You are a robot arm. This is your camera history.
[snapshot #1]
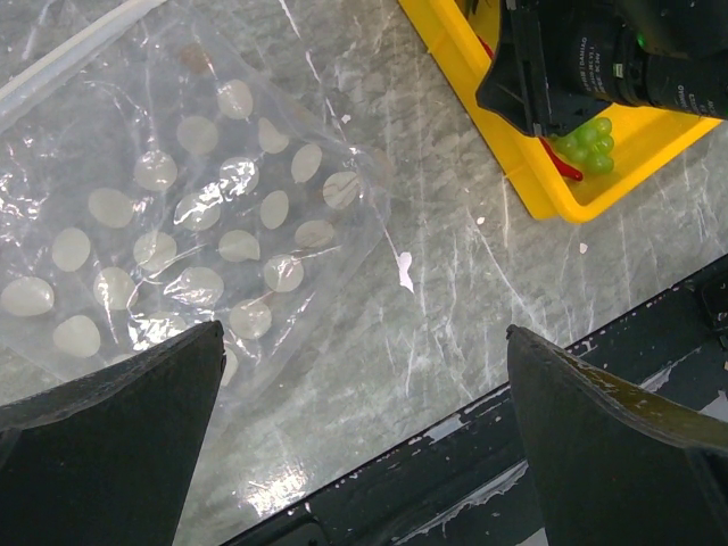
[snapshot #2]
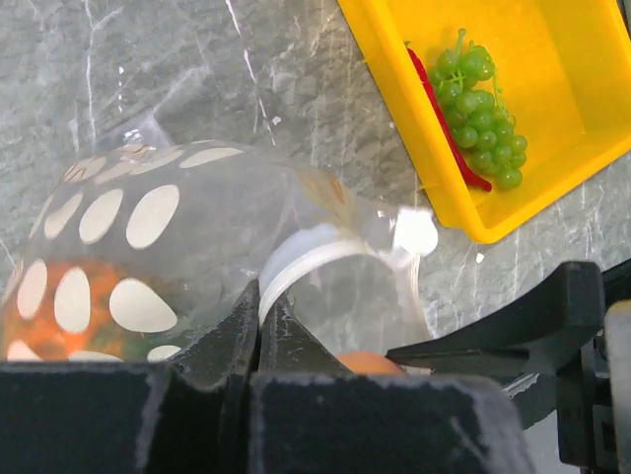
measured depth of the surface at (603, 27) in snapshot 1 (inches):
10
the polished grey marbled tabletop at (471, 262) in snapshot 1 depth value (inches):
16
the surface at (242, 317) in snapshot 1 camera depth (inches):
14
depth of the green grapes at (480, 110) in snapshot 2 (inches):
15
